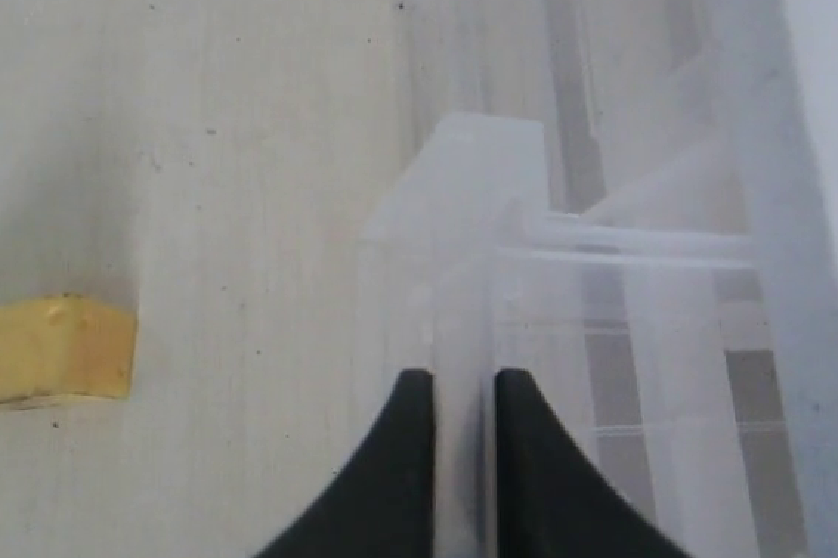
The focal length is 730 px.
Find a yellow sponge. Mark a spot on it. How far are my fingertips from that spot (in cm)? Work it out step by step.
Where the fingertips would meet: pixel (467, 423), depth ~ 12.0 cm
Yellow sponge: pixel (67, 346), depth ~ 24.9 cm
Forward = object depth - fingertip depth = 24.9 - 12.0 = 12.9 cm
Right of the fingertips ~ -13.6 cm
Down from the fingertips ~ 0.7 cm
Total distance = sqrt(forward**2 + right**2 + down**2) = sqrt(12.9**2 + (-13.6)**2 + 0.7**2) = 18.8 cm
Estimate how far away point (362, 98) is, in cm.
36.5
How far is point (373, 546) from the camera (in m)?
0.07
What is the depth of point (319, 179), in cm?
34.4
